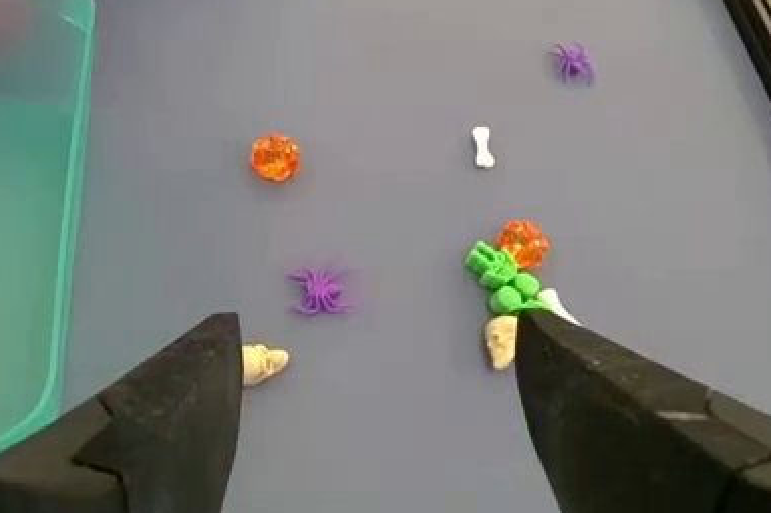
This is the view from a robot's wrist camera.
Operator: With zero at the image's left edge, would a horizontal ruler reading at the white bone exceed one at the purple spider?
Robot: yes
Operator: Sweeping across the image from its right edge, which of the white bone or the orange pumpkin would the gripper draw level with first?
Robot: the white bone
